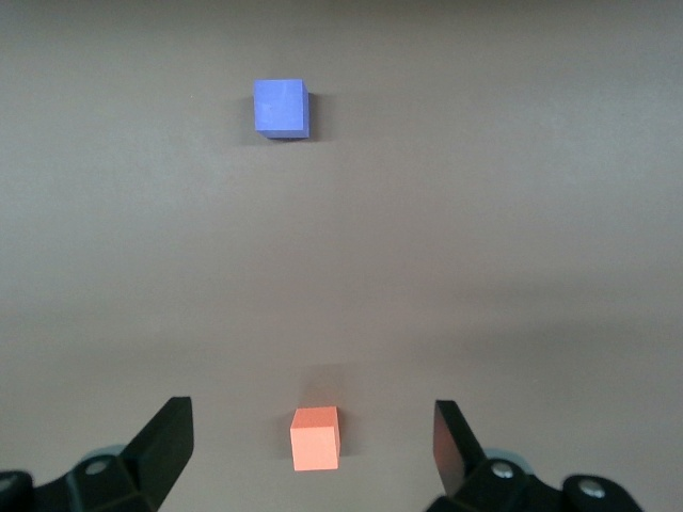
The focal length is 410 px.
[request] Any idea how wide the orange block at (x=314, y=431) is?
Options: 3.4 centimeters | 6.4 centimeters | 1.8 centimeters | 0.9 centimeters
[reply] 6.4 centimeters
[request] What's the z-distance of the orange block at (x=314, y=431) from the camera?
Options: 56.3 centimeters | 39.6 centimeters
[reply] 56.3 centimeters
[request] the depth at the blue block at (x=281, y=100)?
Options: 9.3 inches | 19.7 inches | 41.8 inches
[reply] 19.7 inches
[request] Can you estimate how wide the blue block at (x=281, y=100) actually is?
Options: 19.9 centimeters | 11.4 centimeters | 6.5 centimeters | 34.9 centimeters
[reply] 6.5 centimeters
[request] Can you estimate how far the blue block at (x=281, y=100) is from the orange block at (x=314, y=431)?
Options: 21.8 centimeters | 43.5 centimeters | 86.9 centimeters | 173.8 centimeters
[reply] 43.5 centimeters
